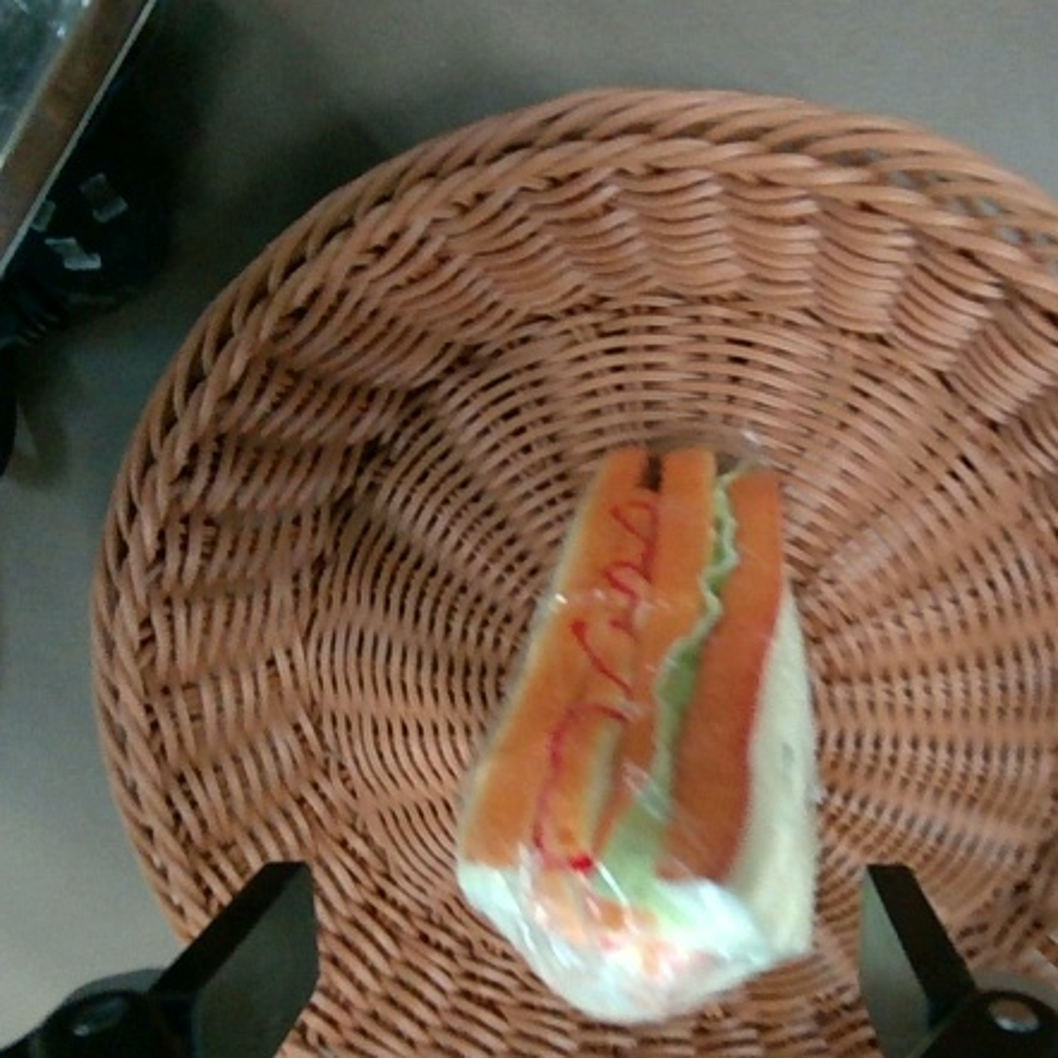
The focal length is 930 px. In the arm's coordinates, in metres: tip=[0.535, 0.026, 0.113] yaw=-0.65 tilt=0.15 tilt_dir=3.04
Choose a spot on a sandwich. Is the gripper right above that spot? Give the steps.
Sandwich: pixel (645, 740)
Going straight down, the gripper lands at: (595, 879)
Error right in the image ≈ 0.009 m
Error up in the image ≈ 0.027 m
Image right, in the arm's axes = (cos(yaw), sin(yaw)) = (cos(-0.65), sin(-0.65)) = (0.796, -0.605)
Image up, in the arm's axes = (-sin(yaw), cos(yaw)) = (0.605, 0.796)
Move = error right × image right + error up × image up = 0.009 × (0.796, -0.605) + 0.027 × (0.605, 0.796) = (0.023, 0.016) m
Goal = tip + move = (0.535, 0.026) + (0.023, 0.016) = (0.558, 0.042) m
Length of the move = √(0.023² + 0.016²) = 0.028 m
Lined up (within 0.02 m)? 0.028 ≥ 0.02, so no
